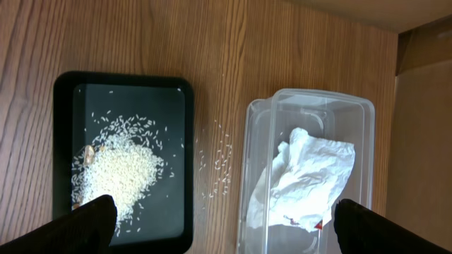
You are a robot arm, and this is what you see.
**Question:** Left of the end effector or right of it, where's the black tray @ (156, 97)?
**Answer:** That's left.

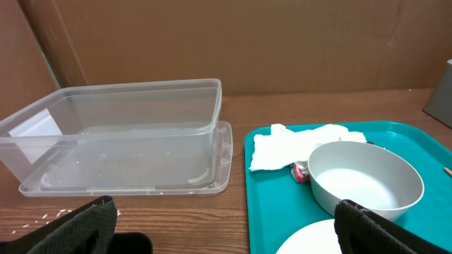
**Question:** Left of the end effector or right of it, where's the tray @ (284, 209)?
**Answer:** That's right.

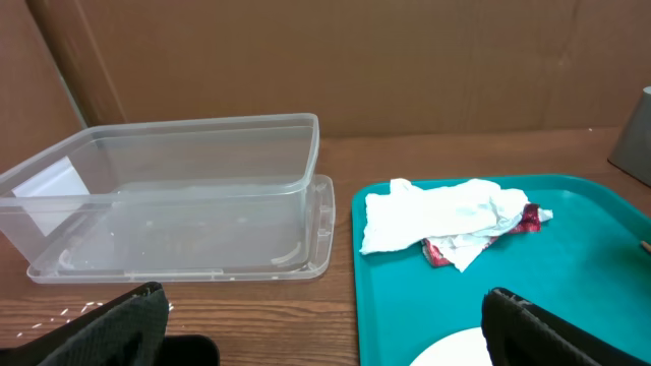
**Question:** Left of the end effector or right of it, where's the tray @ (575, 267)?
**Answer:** That's right.

